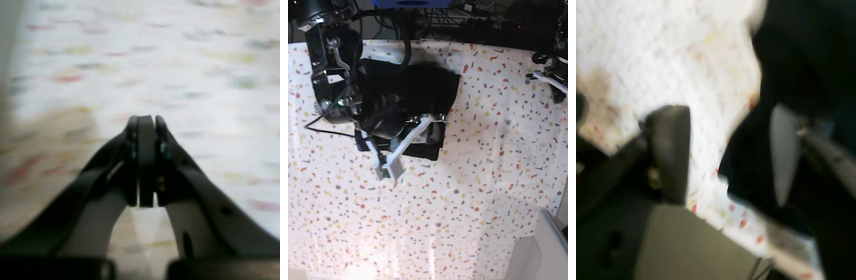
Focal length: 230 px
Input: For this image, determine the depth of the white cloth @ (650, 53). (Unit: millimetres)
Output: Around 316 mm
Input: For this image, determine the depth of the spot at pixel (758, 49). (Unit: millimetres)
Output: Around 231 mm
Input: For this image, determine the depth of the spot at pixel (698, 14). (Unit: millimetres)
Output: Around 264 mm
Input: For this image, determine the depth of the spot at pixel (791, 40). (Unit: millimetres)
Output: Around 211 mm
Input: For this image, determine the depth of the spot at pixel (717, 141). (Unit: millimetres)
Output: Around 279 mm
